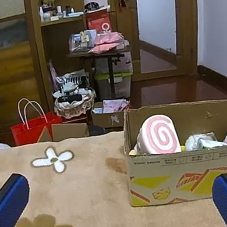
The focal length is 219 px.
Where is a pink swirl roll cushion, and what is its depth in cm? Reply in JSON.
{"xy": [159, 135], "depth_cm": 31.2}
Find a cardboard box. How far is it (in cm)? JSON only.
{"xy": [198, 175], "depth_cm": 30.2}
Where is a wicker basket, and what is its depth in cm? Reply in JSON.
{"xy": [74, 101], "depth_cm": 132.3}
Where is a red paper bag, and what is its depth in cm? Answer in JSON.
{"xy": [32, 127], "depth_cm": 89.4}
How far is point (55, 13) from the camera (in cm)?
131.5
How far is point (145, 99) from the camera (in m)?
1.82
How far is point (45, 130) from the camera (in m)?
0.92
